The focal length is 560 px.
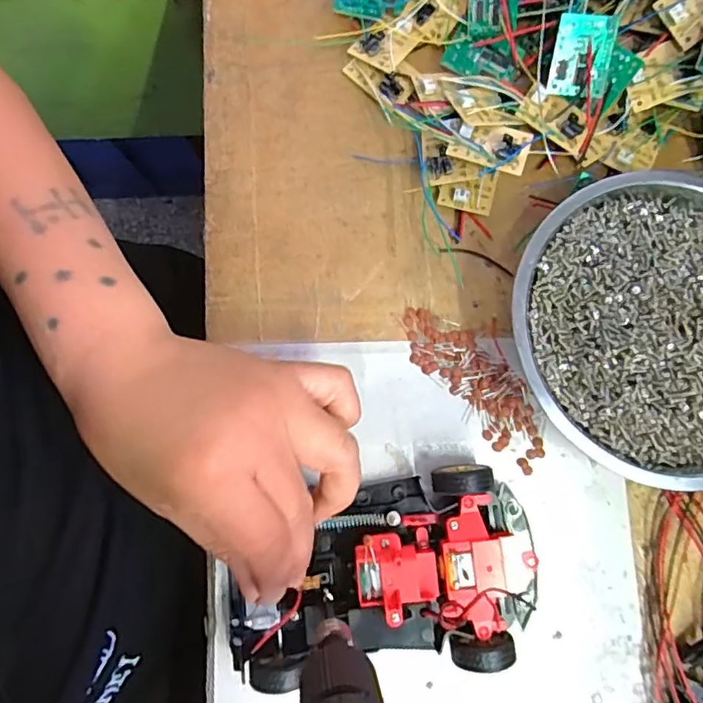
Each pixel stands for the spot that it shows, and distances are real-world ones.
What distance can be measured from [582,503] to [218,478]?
0.194m

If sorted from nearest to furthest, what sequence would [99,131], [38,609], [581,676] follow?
1. [38,609]
2. [581,676]
3. [99,131]

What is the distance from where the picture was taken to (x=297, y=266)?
1.017 feet

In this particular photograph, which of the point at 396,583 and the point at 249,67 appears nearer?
the point at 396,583

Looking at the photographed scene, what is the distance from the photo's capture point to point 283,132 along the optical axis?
318mm

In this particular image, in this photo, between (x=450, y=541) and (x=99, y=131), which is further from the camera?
(x=99, y=131)

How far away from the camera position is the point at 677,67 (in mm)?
287

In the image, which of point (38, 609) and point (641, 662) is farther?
point (641, 662)

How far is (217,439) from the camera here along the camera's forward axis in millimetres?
206

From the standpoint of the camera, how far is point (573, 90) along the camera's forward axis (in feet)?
0.975

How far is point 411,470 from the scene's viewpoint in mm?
300

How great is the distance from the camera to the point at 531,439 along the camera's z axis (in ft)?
0.989

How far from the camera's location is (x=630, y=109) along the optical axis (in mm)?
305

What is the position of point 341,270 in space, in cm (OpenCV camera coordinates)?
(-0.6, -4.6, 31.0)

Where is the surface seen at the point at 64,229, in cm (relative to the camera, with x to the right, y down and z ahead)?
(-12.6, -5.4, 24.1)

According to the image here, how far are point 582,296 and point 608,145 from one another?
104mm

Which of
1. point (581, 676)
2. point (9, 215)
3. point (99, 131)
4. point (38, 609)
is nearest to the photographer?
point (9, 215)

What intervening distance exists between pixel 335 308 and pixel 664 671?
241 mm

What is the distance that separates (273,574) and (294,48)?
0.283m

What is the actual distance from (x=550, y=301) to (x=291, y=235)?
0.141 metres

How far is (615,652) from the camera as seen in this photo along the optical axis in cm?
29.4

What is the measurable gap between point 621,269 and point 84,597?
31.4 cm

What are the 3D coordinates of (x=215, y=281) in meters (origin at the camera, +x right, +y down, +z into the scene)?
(-0.075, -0.040, 0.309)
